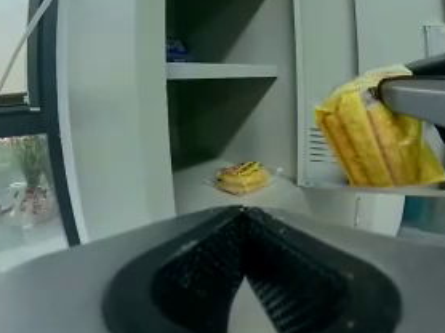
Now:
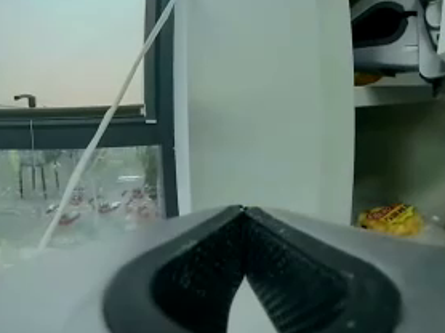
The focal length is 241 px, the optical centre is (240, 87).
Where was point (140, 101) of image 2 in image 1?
[23, 89]
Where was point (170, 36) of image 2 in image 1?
[53, 21]
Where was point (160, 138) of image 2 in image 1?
[45, 126]
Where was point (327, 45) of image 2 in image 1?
[143, 29]
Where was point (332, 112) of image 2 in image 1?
[146, 74]
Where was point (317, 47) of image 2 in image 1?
[136, 30]
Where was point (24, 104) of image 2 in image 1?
out of view
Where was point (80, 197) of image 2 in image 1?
out of view
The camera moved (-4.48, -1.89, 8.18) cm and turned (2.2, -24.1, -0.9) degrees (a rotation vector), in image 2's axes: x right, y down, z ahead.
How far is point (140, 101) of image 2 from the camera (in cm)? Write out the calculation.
Match in image 1: (23, 89)
Lens distortion: too large to triangulate
Estimated depth ≈ 76.5 cm
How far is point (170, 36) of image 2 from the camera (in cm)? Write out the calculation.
Match in image 1: (53, 21)
Lens distortion: too large to triangulate
Estimated depth ≈ 75.0 cm
